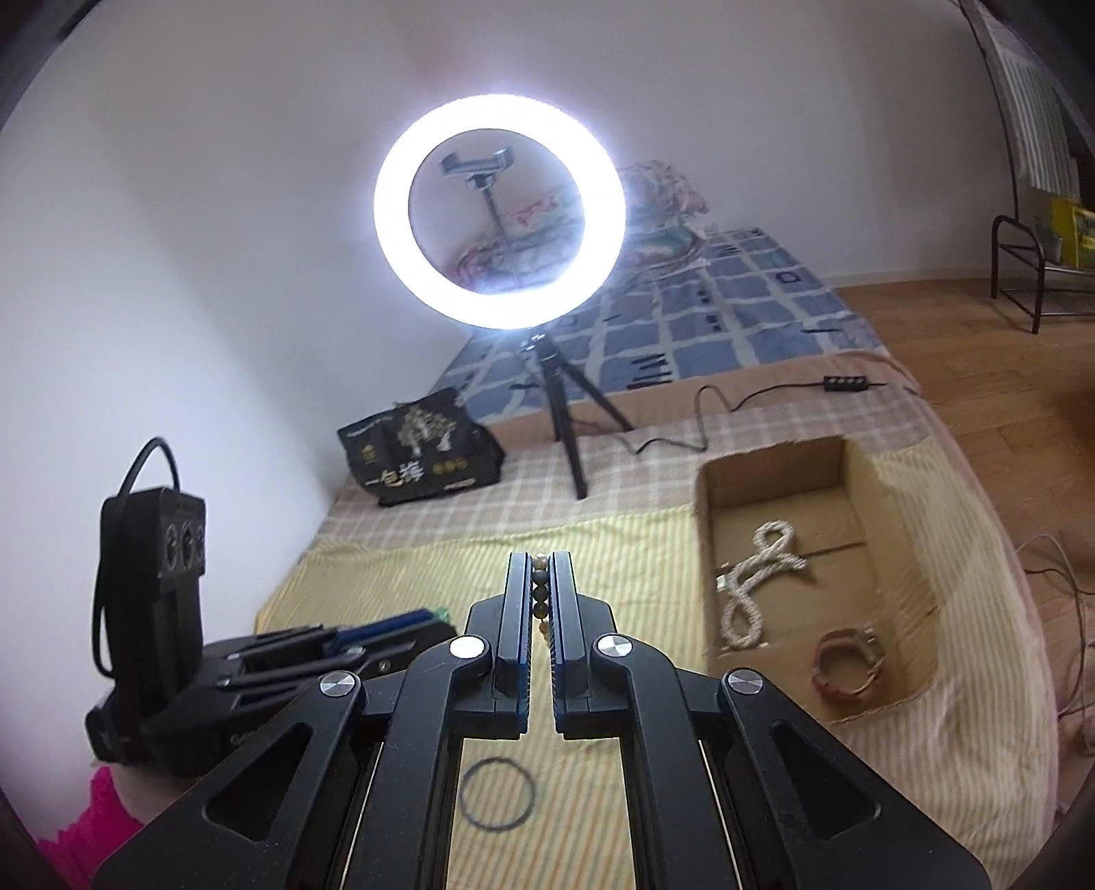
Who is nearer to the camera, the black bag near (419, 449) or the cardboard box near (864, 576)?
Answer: The cardboard box is closer.
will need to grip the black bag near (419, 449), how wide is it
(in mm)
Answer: Approximately 144 mm.
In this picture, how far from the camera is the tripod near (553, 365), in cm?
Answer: The camera is 49.4 cm from the tripod near (553, 365).
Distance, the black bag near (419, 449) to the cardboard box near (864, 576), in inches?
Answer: I'd say 22.7 in.
